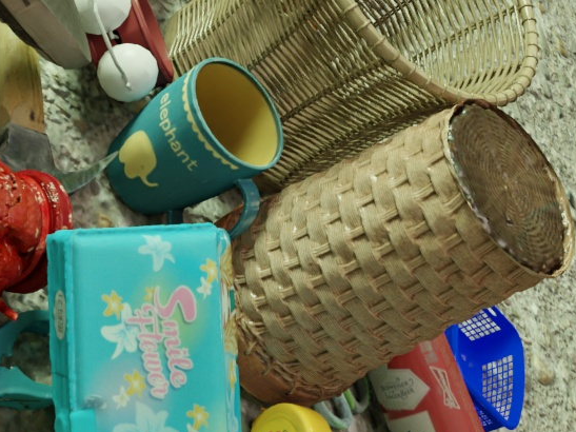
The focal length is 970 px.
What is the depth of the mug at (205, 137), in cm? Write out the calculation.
Edge pixels: (221, 57), (154, 214)
Real size ≈ 11.5 cm
Apparent size = √((221 − 154)² + (214 − 57)²) = 171 px
Depth = focal length × real size ÷ apparent size = 970 × 11.5 ÷ 171 = 65.2 cm
